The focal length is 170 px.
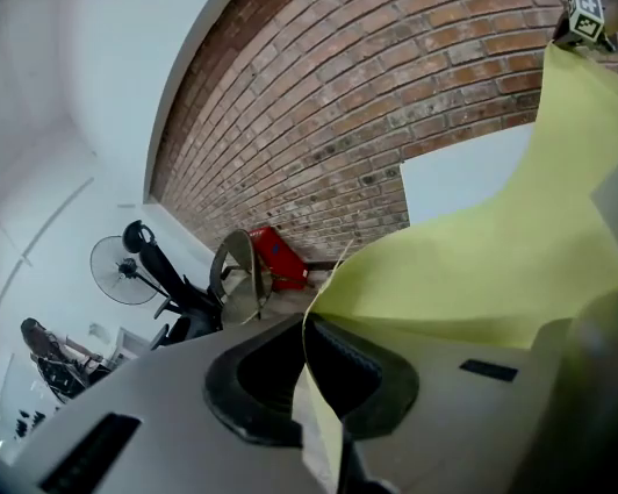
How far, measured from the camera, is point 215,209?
4.298 ft

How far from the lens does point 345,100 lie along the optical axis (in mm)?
460

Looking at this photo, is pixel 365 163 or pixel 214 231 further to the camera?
pixel 214 231

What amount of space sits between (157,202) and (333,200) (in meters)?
2.198

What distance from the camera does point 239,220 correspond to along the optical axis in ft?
4.246

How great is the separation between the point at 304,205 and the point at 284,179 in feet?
0.587

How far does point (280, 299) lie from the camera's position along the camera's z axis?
57.51 inches

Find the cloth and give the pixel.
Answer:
[517,257]

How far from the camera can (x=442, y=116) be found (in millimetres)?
387

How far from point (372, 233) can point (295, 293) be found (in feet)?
2.633

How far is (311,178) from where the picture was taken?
76.9cm

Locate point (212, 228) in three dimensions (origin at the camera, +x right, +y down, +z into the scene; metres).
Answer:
(-0.971, -0.174, 1.620)

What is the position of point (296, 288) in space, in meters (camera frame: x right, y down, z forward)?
(-0.099, 0.344, 1.432)

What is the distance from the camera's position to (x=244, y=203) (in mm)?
1109

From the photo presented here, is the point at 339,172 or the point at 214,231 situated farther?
the point at 214,231

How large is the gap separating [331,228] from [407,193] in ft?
2.354

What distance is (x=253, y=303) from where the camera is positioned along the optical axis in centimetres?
96.1
